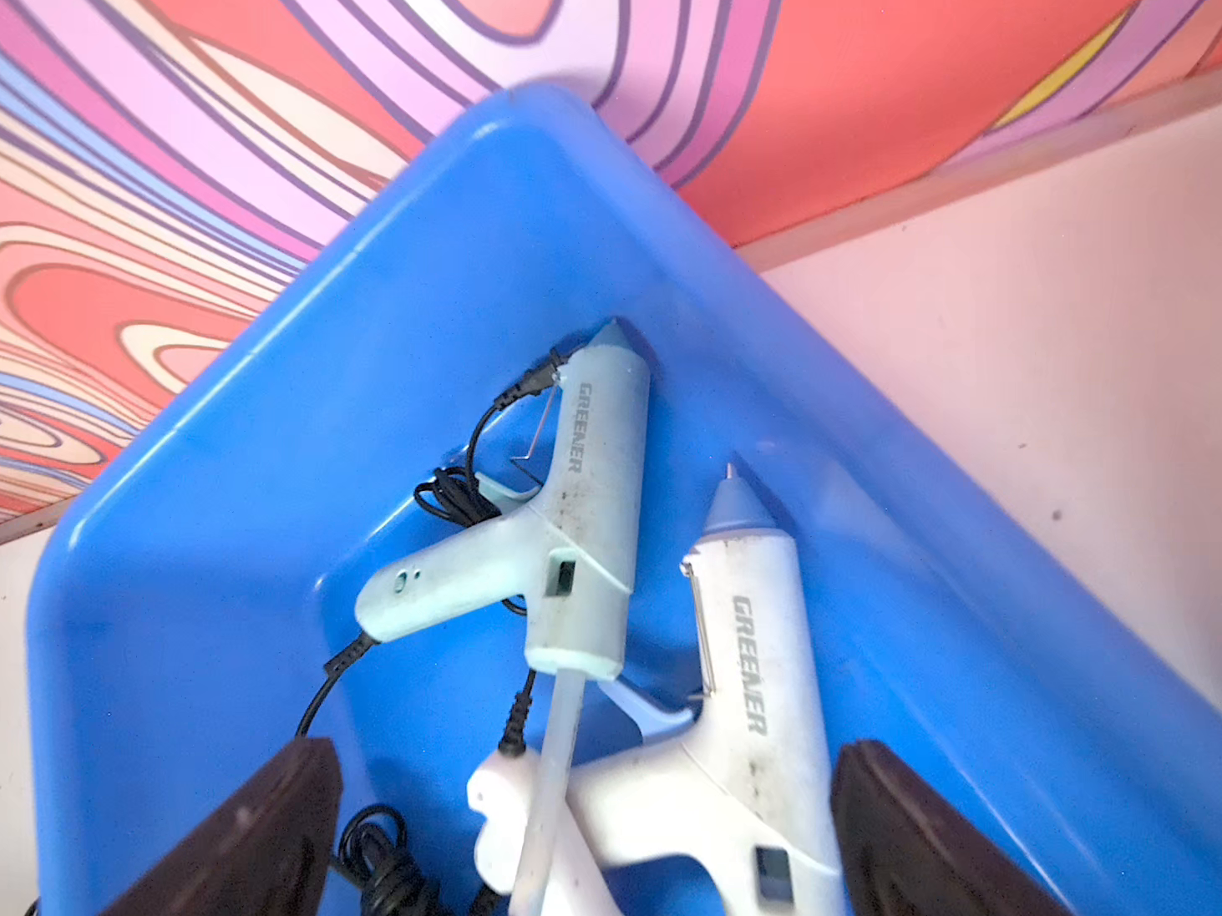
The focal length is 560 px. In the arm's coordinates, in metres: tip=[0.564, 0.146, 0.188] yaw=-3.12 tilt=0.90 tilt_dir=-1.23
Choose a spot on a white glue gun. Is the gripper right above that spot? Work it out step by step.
White glue gun: at (719, 794)
Where the gripper would land: (725, 732)
Gap right in the image ≈ -0.003 m
Gap up in the image ≈ -0.019 m
Image right, in the arm's axes = (cos(yaw), sin(yaw)) = (cos(-3.12), sin(-3.12)) = (-1.000, -0.022)
Image up, in the arm's axes = (-sin(yaw), cos(yaw)) = (0.022, -1.000)
Move = gap right × image right + gap up × image up = -0.003 × (-1.000, -0.022) + (-0.019) × (0.022, -1.000) = (0.003, 0.019) m
New position = tip + move = (0.564, 0.146) + (0.003, 0.019) = (0.567, 0.165) m
Length of the move = √(0.003² + 0.019²) = 0.019 m
Lined up (within 0.02 m)? 0.019 < 0.02, so yes
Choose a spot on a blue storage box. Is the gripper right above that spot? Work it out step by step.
Blue storage box: at (218, 547)
Where the gripper would land: (725, 732)
Gap right in the image ≈ -0.255 m
Gap up in the image ≈ 0.077 m
Image right, in the arm's axes = (cos(yaw), sin(yaw)) = (cos(-3.12), sin(-3.12)) = (-1.000, -0.022)
Image up, in the arm's axes = (-sin(yaw), cos(yaw)) = (0.022, -1.000)
Move = gap right × image right + gap up × image up = -0.255 × (-1.000, -0.022) + 0.077 × (0.022, -1.000) = (0.257, -0.071) m
New position = tip + move = (0.564, 0.146) + (0.257, -0.071) = (0.821, 0.075) m
Length of the move = √(0.257² + (-0.071)²) = 0.267 m
Lined up (within 0.02 m)? 0.267 ≥ 0.02, so no
